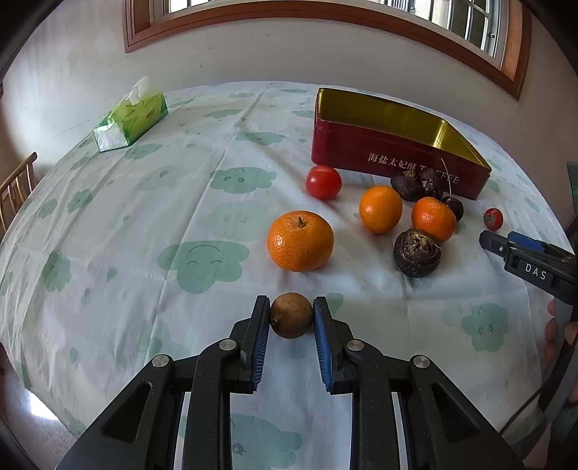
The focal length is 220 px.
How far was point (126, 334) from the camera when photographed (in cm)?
11.1

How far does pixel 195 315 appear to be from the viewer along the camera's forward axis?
4.94 inches

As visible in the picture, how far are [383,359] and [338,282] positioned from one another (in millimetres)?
79

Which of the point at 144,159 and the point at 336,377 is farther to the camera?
the point at 144,159

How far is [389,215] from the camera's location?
0.153 meters

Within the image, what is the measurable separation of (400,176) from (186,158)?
0.790 feet

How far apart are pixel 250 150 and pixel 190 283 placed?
17.1 cm

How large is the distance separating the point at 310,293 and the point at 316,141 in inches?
6.07

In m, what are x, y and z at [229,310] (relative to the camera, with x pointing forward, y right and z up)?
(0.129, -0.037, -0.041)

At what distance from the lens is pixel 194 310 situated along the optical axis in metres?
0.127

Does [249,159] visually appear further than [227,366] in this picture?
Yes

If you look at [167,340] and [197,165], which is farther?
[197,165]

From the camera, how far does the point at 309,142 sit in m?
0.260

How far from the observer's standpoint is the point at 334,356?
70 millimetres

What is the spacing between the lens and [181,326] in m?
0.120

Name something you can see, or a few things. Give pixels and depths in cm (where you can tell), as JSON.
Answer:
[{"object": "green tissue pack", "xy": [130, 116], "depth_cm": 25.2}, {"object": "small brown longan", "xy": [290, 315], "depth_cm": 10.9}, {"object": "wooden chair", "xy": [14, 184]}, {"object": "red tomato", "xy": [323, 181], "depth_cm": 17.7}]

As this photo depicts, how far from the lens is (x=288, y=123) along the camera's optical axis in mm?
300

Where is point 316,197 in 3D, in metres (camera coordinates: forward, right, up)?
(0.187, 0.023, 0.040)
